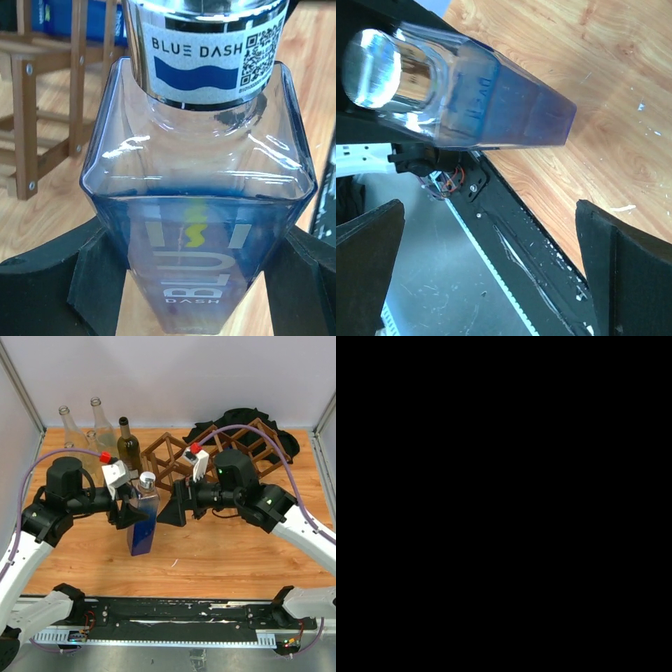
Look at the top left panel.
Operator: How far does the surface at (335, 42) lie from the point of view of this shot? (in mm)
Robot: Approximately 563mm.
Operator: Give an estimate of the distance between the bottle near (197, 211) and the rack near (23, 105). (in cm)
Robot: Approximately 22.8cm.
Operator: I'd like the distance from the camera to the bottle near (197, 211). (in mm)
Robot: Approximately 78mm.
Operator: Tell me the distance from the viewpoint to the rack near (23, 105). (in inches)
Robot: Approximately 10.2in.
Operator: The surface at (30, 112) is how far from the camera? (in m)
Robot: Approximately 0.269m.
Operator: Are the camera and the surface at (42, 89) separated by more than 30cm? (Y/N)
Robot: Y.
